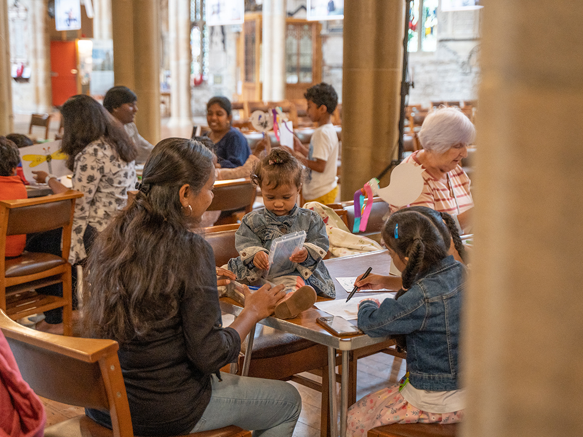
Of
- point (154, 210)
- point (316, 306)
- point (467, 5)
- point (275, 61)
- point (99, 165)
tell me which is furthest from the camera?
point (275, 61)

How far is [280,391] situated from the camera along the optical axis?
1966 millimetres

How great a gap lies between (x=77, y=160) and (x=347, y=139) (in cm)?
309

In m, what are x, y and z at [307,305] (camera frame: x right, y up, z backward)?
(0.05, -0.27, -2.00)

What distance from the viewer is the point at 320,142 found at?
5.00 m

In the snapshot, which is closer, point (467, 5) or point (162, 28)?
point (467, 5)

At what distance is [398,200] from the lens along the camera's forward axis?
248 centimetres

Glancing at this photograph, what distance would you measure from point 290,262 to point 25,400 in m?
1.15

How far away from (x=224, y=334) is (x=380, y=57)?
15.6ft

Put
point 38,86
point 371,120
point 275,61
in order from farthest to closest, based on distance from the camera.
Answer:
1. point 38,86
2. point 275,61
3. point 371,120

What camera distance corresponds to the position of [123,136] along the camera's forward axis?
154 inches

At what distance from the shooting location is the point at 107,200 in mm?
3921

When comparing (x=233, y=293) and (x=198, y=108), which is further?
(x=198, y=108)

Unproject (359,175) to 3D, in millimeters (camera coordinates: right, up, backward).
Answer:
(661, 424, -6291)

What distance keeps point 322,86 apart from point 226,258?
2.55 meters

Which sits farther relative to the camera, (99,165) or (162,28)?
(162,28)

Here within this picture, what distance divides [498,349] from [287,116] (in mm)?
5175

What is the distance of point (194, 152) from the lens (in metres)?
1.83

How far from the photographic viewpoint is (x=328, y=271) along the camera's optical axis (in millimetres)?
2684

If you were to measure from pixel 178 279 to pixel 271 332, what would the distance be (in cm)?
112

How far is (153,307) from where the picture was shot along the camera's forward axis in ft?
5.55

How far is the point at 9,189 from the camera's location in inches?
145

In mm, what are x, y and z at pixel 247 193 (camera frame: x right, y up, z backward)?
(-296, 170, -4297)
